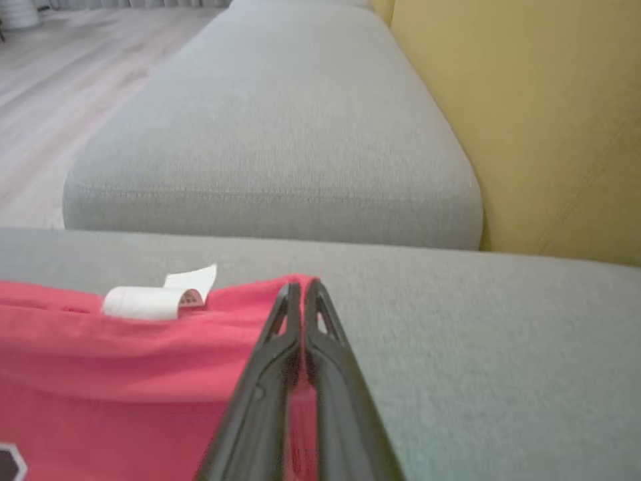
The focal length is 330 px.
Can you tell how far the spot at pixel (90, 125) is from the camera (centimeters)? Measured from the camera, the spot at pixel (90, 125) is 120.6 centimeters away.
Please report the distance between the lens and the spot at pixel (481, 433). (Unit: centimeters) The spot at pixel (481, 433) has a depth from the camera of 16.2 centimeters.
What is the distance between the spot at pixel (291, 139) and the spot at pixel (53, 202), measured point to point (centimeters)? The actual distance between the spot at pixel (291, 139) and the spot at pixel (53, 202) is close to 82.8 centimeters.
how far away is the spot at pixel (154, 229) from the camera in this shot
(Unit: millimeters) The spot at pixel (154, 229) is at a depth of 384 millimeters.
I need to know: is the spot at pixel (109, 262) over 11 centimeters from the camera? yes
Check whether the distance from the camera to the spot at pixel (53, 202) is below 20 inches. no
